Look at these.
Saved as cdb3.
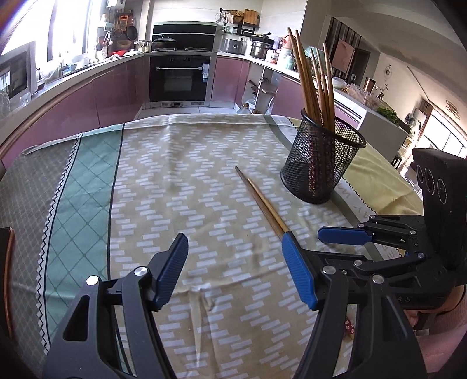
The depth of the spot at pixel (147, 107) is 199.1 cm.
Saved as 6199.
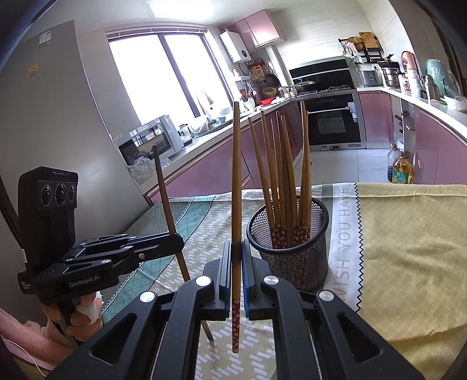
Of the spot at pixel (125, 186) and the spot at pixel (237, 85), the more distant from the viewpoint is the spot at pixel (237, 85).
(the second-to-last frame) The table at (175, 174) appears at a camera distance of 20.8 cm.
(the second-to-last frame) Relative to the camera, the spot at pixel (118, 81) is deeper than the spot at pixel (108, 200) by 82.5 cm.
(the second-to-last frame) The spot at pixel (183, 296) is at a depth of 11.7 cm.
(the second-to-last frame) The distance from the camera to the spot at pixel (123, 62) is 97.9 cm.
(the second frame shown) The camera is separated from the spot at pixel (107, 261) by 9.8 cm.
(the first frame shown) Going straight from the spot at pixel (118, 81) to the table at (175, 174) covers 139.7 cm.
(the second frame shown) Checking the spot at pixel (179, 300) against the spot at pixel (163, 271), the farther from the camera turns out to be the spot at pixel (163, 271).
